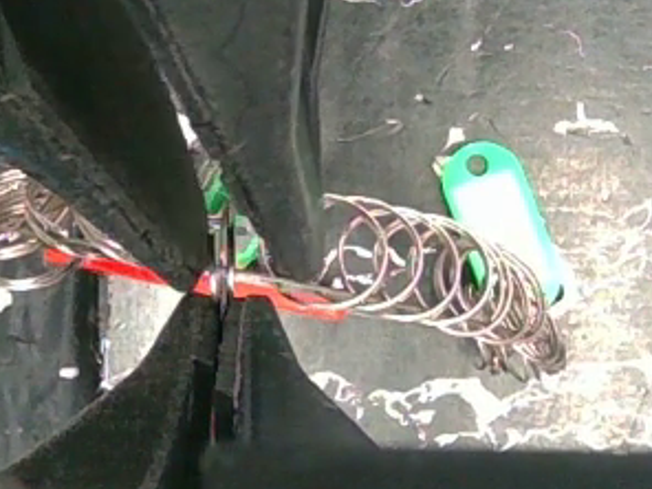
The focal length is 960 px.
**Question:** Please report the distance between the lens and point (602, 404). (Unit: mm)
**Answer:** 265

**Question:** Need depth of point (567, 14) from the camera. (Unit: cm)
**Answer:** 26.0

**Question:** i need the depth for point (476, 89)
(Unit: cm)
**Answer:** 26.3

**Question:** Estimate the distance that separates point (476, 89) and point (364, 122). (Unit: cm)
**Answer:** 3.2

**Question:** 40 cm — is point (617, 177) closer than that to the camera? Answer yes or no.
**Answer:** yes

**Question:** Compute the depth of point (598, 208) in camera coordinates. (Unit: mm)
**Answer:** 262

